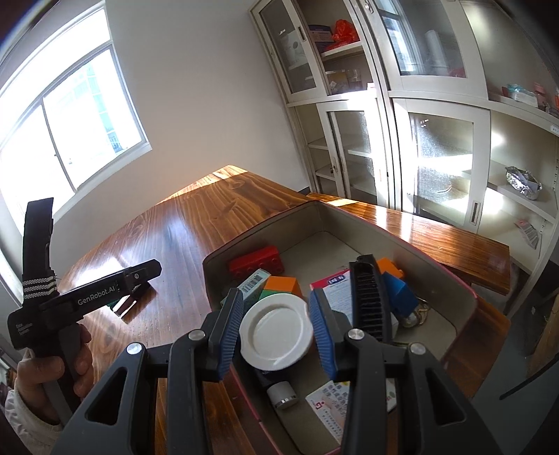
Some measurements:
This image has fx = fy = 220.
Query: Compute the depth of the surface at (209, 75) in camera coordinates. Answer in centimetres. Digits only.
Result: 104
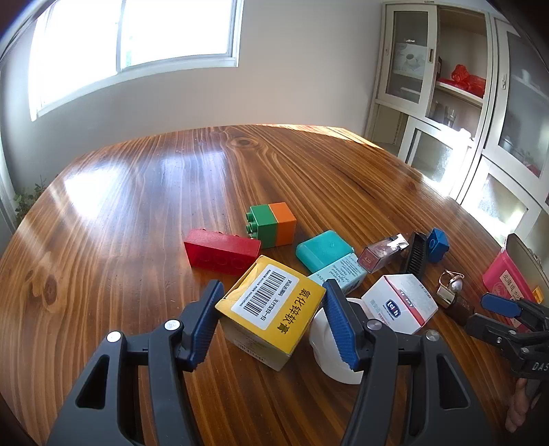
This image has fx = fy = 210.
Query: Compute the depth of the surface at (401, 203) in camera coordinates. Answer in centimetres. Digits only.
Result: 31
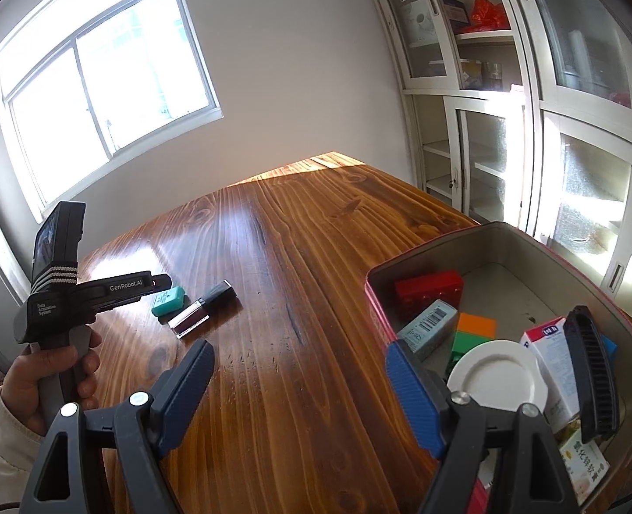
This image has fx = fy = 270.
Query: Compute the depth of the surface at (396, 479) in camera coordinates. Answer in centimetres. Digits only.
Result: 13
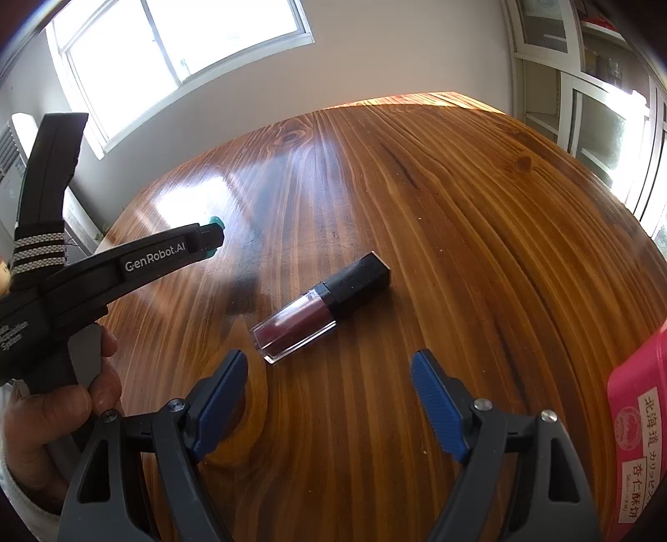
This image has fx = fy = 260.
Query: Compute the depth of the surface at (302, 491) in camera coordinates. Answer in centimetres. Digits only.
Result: 10
